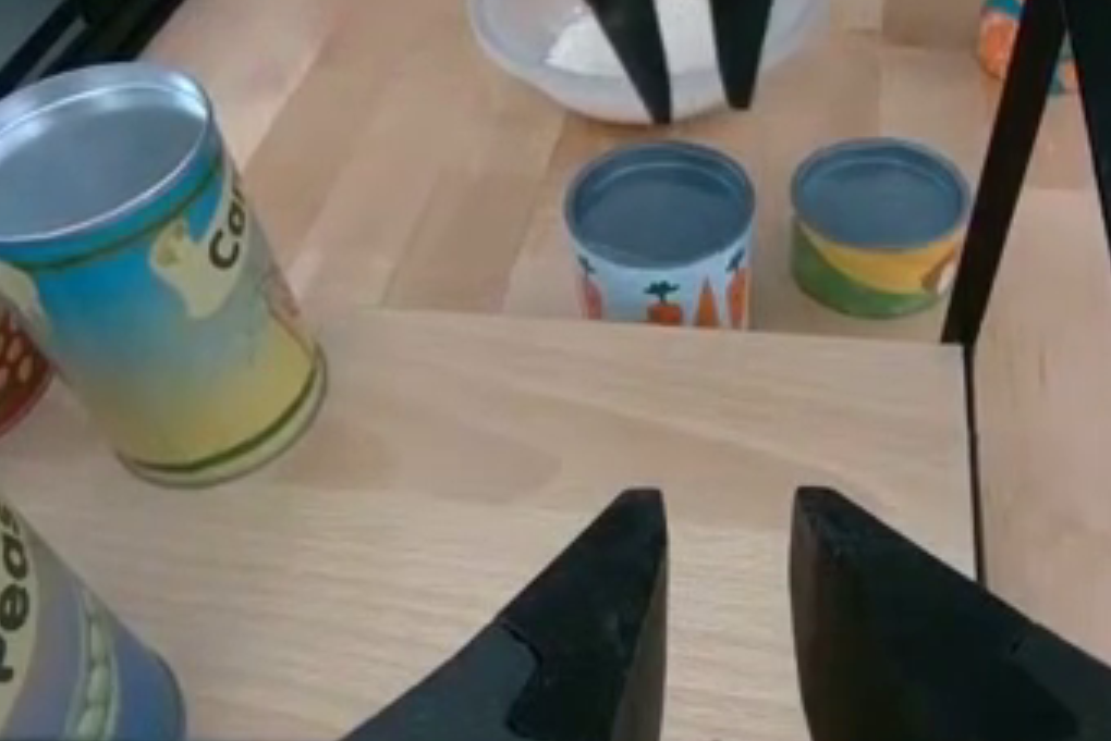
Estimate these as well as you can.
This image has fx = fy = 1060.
Q1. The blue-and-yellow can at [86, 190] is how far from the camera (inches)? Just the number.
A1. 9.9

Q2. Can I get the width of the blue-and-yellow can at [86, 190] (inches)? Just the number.
A2. 2.3

Q3. Work out how long the blue-and-yellow can at [86, 190] is. Measure in inches. Just the number.
A3. 4.5

